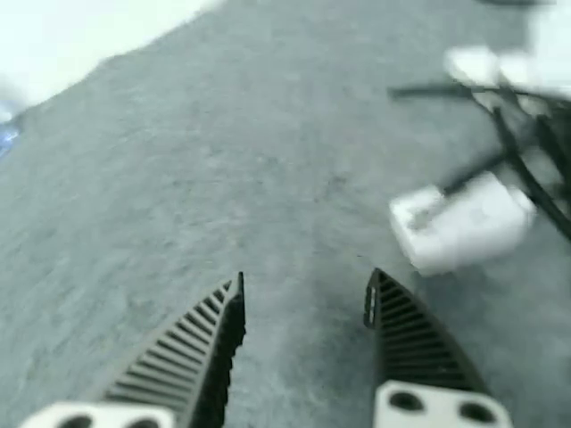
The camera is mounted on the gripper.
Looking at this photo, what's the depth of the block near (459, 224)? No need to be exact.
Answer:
About 17 cm
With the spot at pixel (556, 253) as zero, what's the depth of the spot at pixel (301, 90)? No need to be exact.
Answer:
About 11 cm
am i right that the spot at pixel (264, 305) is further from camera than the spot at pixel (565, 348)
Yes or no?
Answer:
Yes
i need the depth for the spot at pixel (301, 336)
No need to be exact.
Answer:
About 19 cm
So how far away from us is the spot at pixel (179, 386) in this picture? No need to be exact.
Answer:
About 8 cm
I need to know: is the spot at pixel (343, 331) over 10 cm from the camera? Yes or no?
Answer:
Yes
